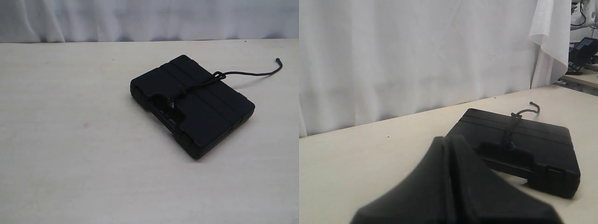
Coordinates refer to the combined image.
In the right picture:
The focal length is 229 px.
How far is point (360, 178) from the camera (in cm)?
46.0
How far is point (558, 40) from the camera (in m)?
1.099
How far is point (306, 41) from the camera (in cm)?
55.1
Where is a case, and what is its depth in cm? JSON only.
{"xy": [533, 144], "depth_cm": 49.8}
